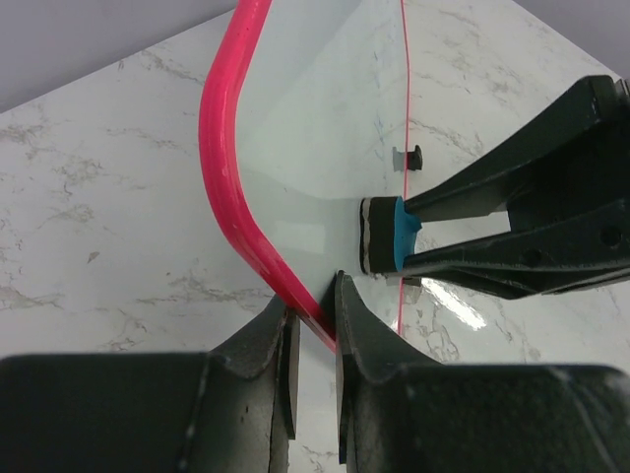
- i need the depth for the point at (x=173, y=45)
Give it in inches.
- Maybe 17.6 in.
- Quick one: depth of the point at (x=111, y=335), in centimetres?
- About 29.7 cm from the camera.
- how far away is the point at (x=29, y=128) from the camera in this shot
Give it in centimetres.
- Around 35.7 cm.
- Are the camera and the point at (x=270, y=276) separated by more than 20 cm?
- No.
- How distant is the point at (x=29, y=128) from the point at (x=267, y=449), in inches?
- Straight line: 16.4 in.
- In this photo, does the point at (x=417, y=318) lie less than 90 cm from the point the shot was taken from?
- Yes.
